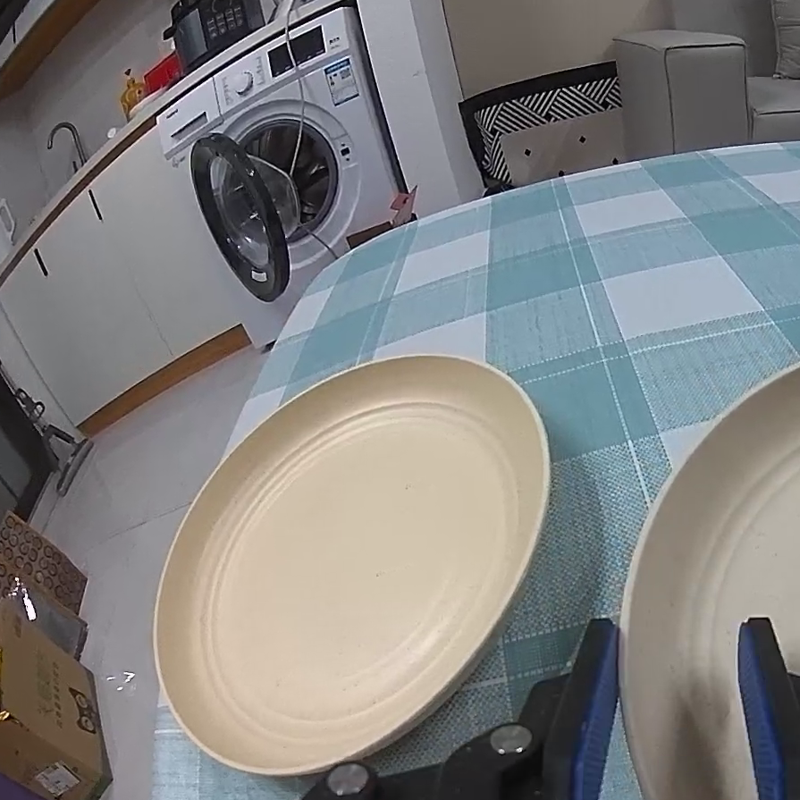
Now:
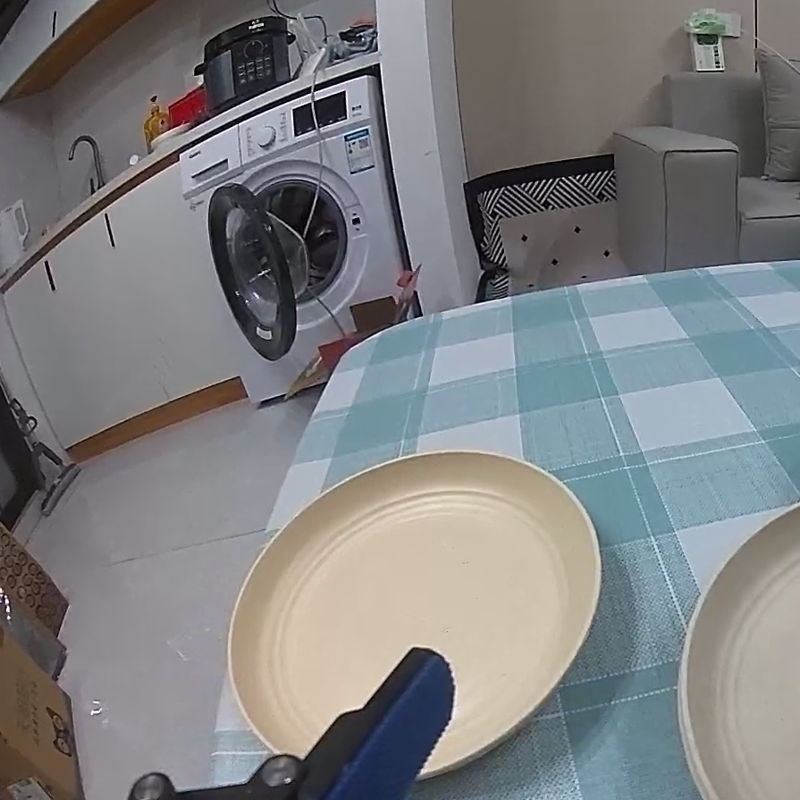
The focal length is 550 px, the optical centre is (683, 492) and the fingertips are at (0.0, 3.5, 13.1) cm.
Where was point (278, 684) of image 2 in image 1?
[210, 647]
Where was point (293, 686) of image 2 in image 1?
[223, 646]
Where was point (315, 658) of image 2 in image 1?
[247, 613]
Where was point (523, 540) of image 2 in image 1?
[473, 453]
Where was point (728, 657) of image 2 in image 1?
[705, 581]
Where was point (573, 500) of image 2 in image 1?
[525, 400]
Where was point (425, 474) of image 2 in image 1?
[370, 387]
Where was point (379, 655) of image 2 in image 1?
[317, 604]
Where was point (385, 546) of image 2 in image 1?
[325, 475]
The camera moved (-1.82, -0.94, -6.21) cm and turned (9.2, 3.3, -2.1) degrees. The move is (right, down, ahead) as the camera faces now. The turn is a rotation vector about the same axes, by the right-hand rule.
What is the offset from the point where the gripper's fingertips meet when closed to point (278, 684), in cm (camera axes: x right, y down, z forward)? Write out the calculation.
Same point in image 1: (210, 647)
Lens distortion: too large to triangulate
Depth by eye ~ 20.0 cm
Right of the camera ~ -19.6 cm
Down from the camera ~ 9.3 cm
Offset = (right, down, depth) - fingertips = (-19.6, 9.3, 20.0) - (0.0, 3.5, 13.1) = (-19.6, 5.8, 6.9) cm
Between the fingers? no
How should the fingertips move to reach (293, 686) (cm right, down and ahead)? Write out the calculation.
Same point in image 1: (223, 646)
Lens distortion: too large to triangulate
Depth by eye ~ 20.2 cm
Right of the camera ~ -18.7 cm
Down from the camera ~ 9.3 cm
Offset = (right, down, depth) - fingertips = (-18.7, 9.3, 20.2) - (0.0, 3.5, 13.1) = (-18.7, 5.8, 7.1) cm
Between the fingers? no
